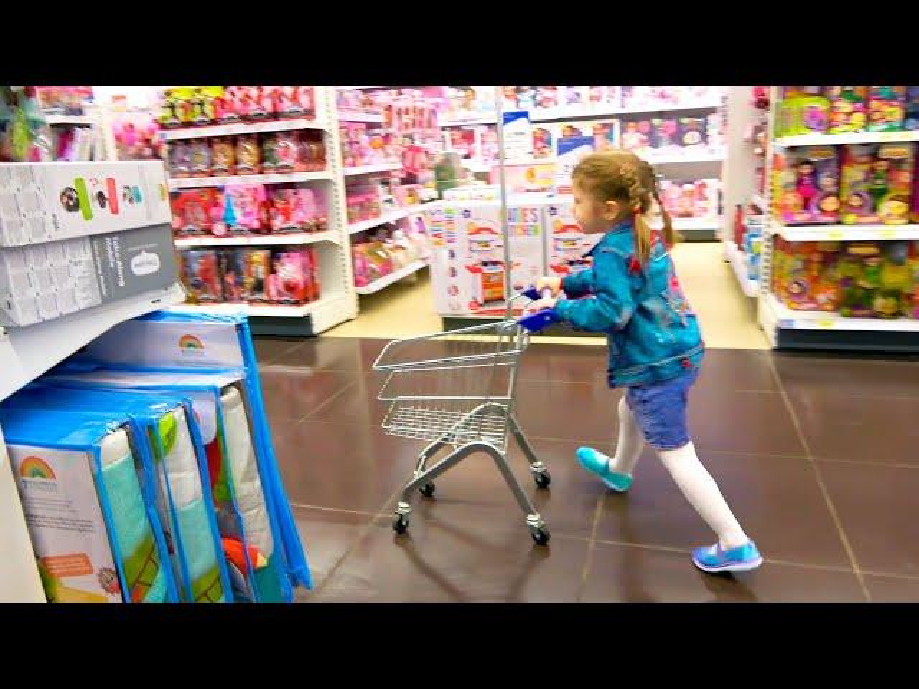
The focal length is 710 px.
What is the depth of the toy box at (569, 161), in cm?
478.1
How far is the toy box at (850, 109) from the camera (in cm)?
371.5
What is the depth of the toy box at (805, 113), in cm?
382.2
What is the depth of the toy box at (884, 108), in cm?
363.7
